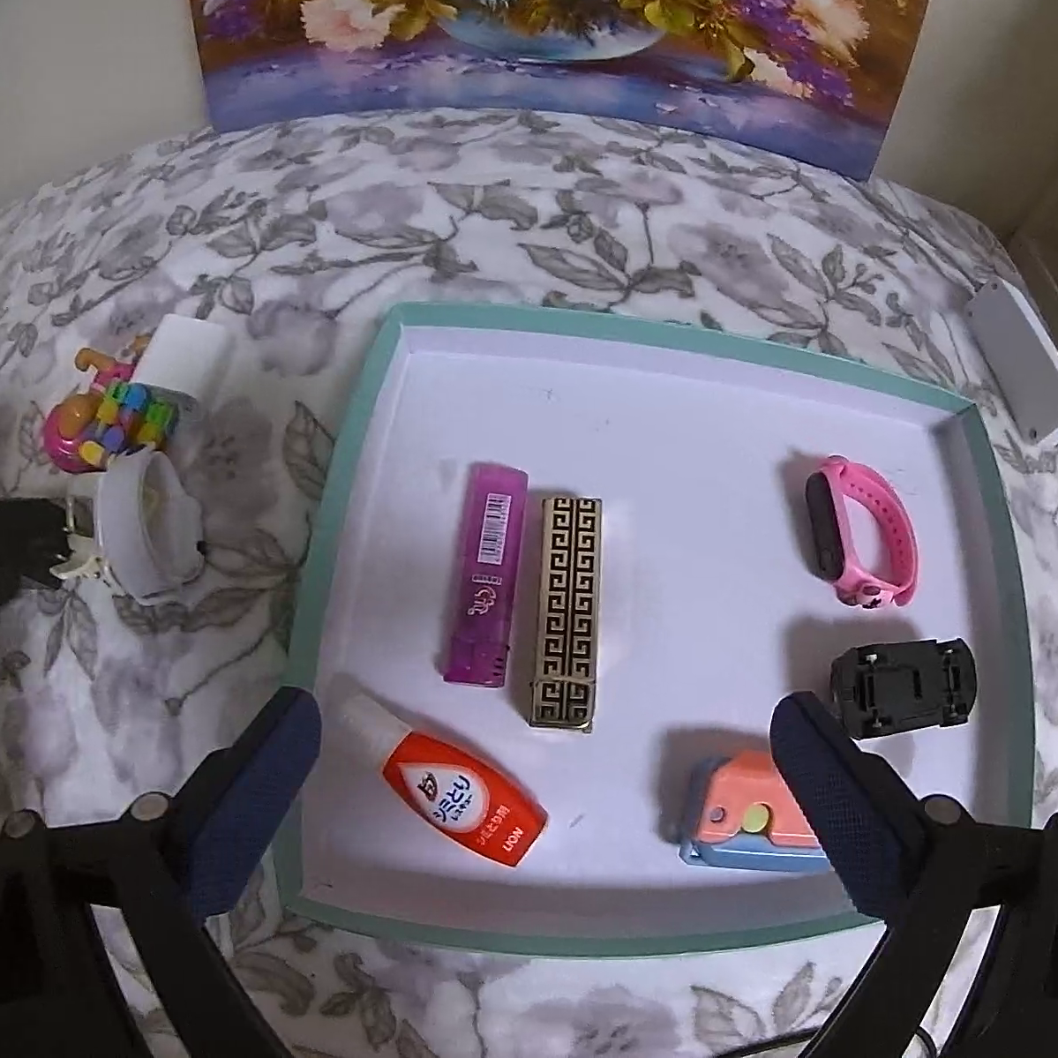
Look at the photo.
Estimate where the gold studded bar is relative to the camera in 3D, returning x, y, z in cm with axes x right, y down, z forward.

0.9, 2.6, 17.4

